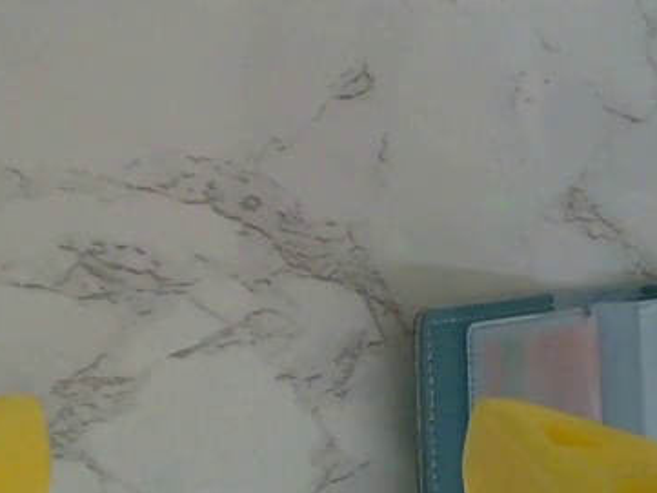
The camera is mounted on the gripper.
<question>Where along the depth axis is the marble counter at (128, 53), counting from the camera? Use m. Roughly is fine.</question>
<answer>0.16 metres</answer>
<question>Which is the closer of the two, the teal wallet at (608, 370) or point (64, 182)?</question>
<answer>point (64, 182)</answer>
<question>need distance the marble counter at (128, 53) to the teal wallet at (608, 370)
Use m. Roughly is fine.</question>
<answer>0.16 metres</answer>
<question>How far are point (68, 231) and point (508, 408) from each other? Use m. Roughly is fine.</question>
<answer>0.10 metres</answer>
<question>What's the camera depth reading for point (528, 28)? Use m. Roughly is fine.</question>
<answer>0.22 metres</answer>
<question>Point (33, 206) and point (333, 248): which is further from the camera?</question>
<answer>point (333, 248)</answer>
